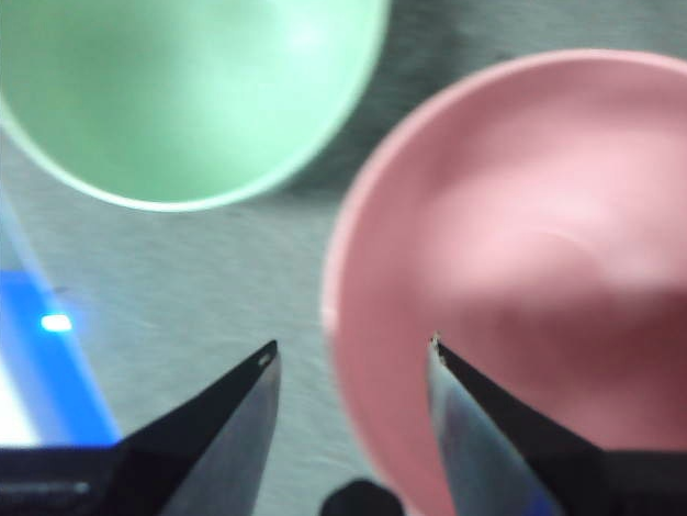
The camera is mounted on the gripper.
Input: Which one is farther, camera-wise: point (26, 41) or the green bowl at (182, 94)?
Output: The green bowl at (182, 94).
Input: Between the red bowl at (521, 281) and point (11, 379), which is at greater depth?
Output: Point (11, 379).
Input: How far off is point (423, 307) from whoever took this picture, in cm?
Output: 20.2 cm.
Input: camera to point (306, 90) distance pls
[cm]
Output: 23.0 cm.
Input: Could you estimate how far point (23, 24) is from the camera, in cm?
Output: 20.4 cm.
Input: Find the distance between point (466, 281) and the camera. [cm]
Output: 21.2 cm.
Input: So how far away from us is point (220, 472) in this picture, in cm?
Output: 8.7 cm.
